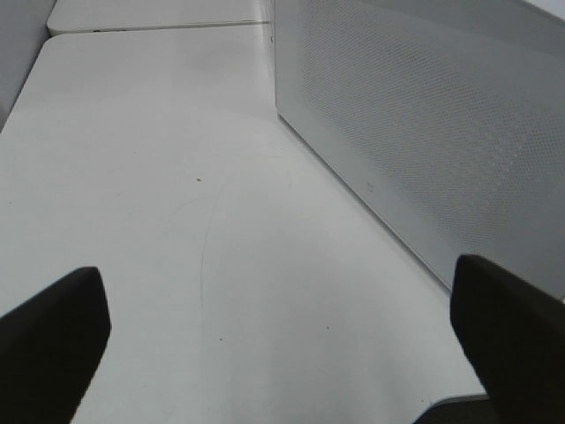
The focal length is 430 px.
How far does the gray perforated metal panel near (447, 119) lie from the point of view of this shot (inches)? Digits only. 12.0
